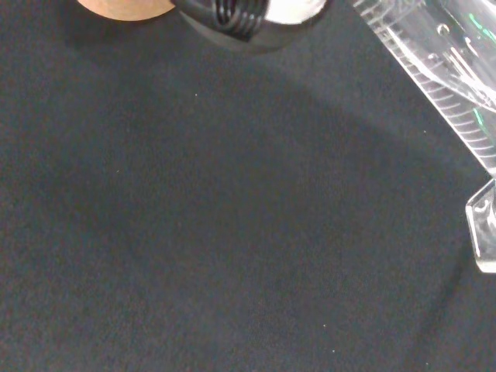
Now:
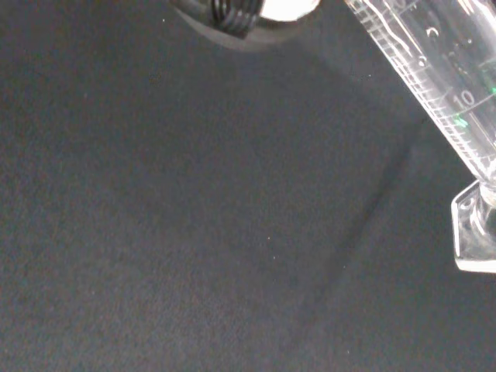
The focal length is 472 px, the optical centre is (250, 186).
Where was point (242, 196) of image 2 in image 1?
[288, 273]
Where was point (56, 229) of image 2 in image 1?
[79, 317]
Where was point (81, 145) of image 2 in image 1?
[110, 222]
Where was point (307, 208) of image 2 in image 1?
[368, 286]
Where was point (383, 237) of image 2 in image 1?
[474, 323]
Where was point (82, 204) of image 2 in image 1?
[108, 288]
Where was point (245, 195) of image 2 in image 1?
[290, 272]
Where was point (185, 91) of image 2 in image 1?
[217, 160]
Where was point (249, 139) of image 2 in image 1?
[291, 208]
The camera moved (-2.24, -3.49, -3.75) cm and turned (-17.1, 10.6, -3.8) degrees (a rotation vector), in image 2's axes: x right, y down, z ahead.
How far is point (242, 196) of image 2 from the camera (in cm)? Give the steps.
In image 1: (288, 273)
Lens distortion: small
Without the rotation = (288, 273) rotated by (17.1, -10.6, 3.8) degrees = (199, 130)
Shift in y = 130 - 196 = -66 px
Pixels from centre = 130 - 186 = -56 px
Depth = (focal length × move down - pixels from centre × move ahead) / shift = (472 × (-3.49) - (-56) × (-3.75)) / (-66) = (-1647.28 - 210) / (-66) = -1857.28 / (-66) = 28.1 cm
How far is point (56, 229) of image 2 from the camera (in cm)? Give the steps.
In image 1: (79, 317)
Lens distortion: small
Without the rotation = (79, 317) rotated by (17.1, -10.6, 3.8) degrees = (-25, 163)
Shift in x = -25 - 56 = -81 px
Pixels from centre = -25 - 250 = -275 px
Depth = (focal length × move right - pixels from centre × move ahead) / shift = (472 × (-2.24) - (-275) × (-3.75)) / (-81) = (-1057.28 - 1031.25) / (-81) = -2088.53 / (-81) = 25.8 cm
